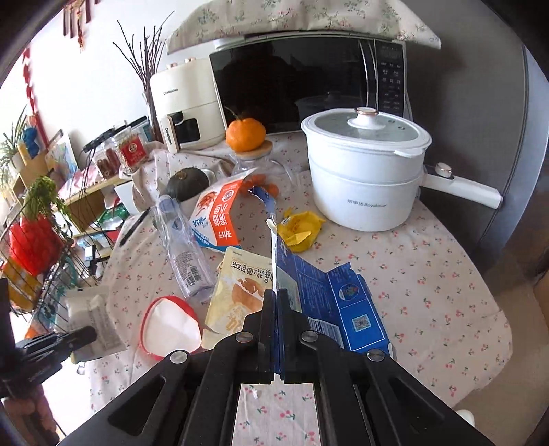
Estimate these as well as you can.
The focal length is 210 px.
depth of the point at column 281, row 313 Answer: 9.8cm
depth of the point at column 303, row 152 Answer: 52.0cm
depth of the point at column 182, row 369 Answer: 5.9cm
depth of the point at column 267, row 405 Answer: 20.2cm
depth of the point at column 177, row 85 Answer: 42.1cm
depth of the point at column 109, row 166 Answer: 60.5cm
